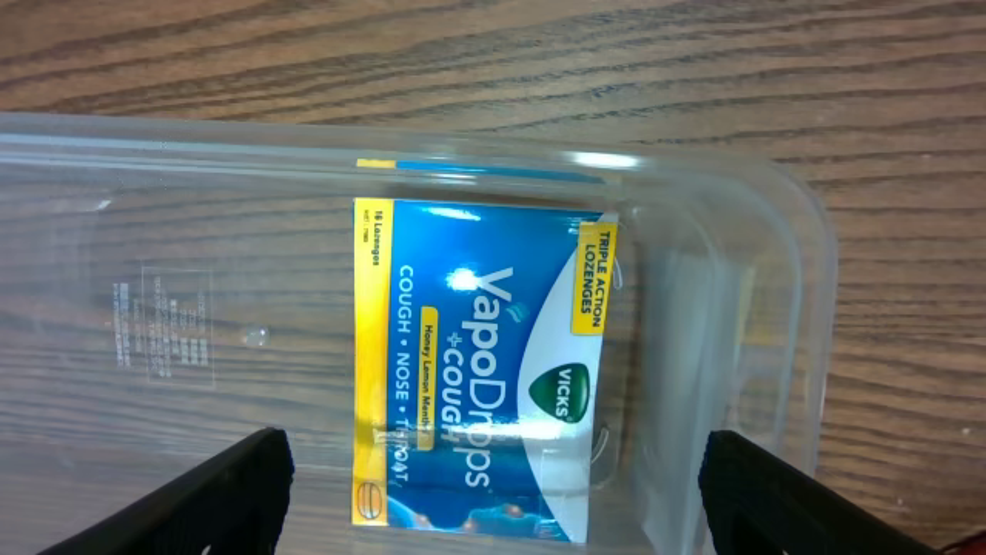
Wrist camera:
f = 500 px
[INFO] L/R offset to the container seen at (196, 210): Left by 5 inches.
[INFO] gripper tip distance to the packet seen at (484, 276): 3 inches.
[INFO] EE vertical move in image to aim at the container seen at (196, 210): Up.
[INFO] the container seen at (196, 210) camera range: 8 inches.
